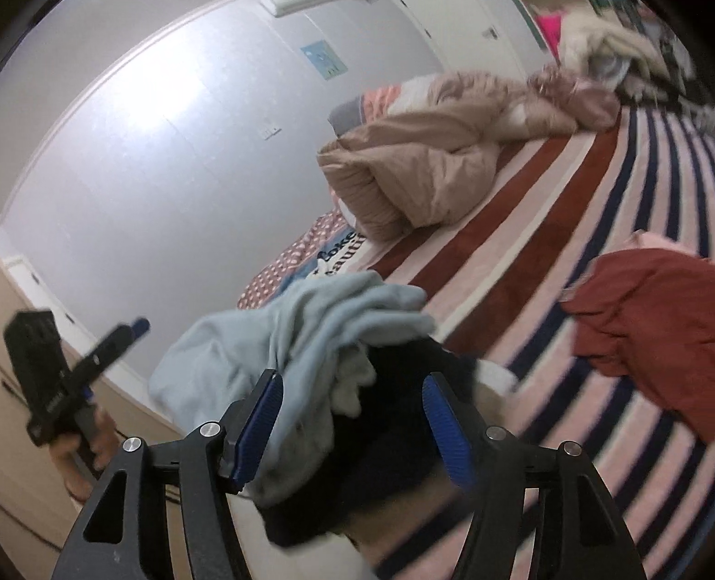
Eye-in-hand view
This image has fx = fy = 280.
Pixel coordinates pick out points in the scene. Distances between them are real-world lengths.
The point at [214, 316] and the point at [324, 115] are 91.3 inches apart.
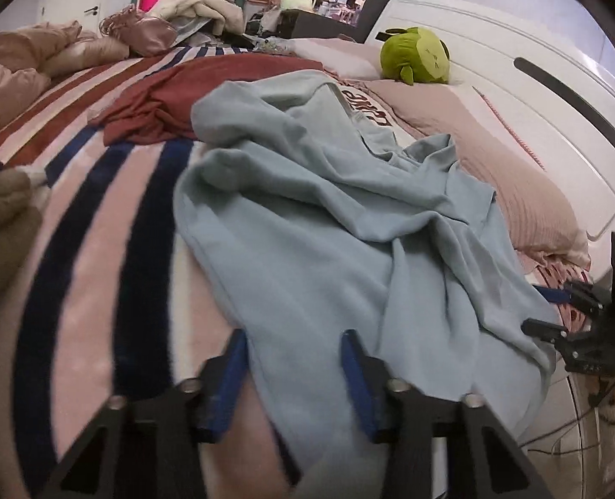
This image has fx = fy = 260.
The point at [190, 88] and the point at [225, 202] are 7.9 inches apart.
